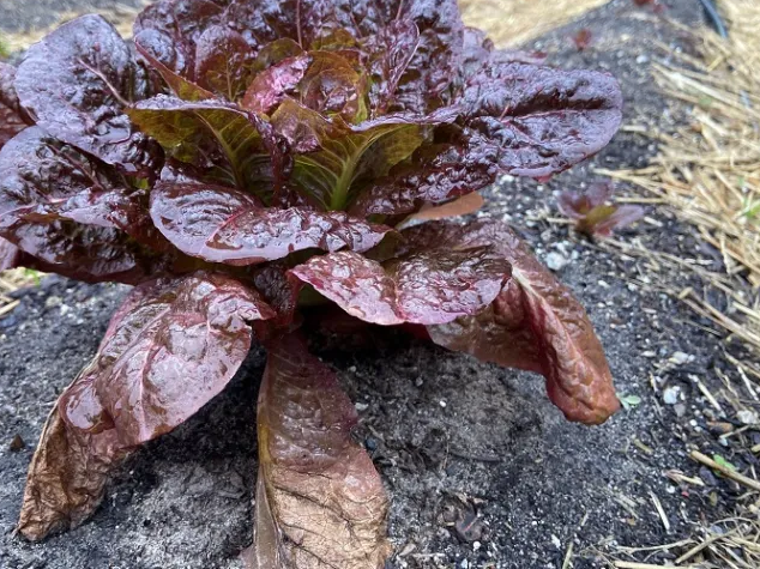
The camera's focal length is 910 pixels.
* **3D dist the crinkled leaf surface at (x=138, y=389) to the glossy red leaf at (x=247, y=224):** 77 millimeters
